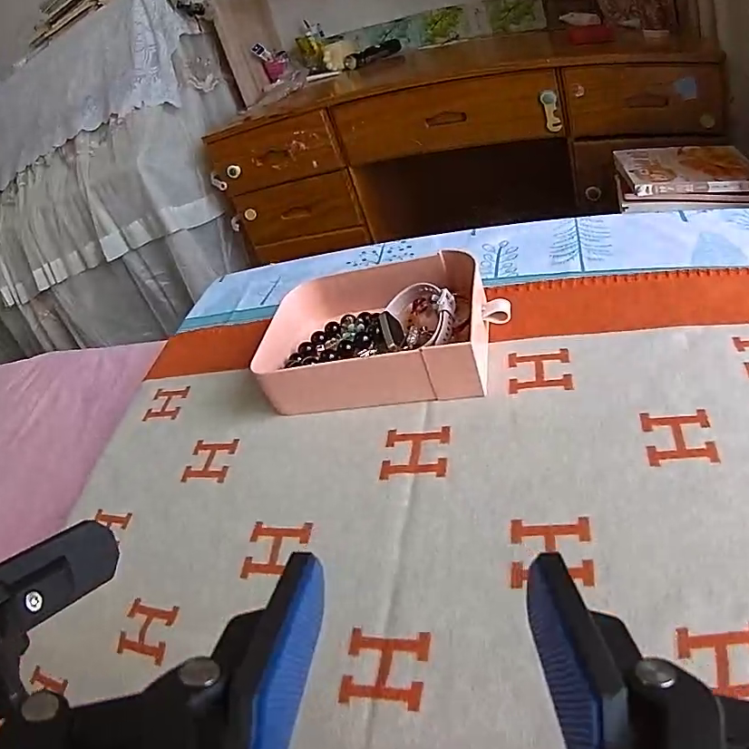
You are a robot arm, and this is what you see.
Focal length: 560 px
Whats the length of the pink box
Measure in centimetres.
Approximately 20.1 cm.

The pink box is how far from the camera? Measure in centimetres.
Approximately 38.3 cm.

